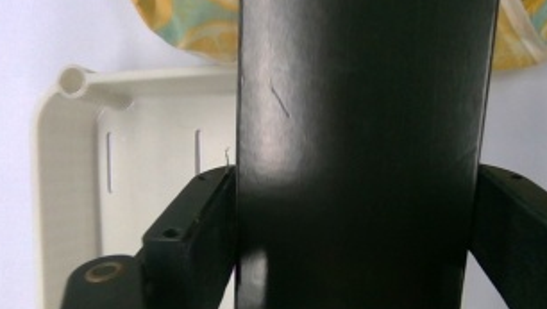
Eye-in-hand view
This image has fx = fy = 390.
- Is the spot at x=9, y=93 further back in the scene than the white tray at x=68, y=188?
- Yes
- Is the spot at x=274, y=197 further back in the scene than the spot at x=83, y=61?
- No
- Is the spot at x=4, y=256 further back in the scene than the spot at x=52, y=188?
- Yes
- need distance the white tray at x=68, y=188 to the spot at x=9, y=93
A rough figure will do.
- ~8 cm
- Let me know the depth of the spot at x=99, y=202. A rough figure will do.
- ~24 cm
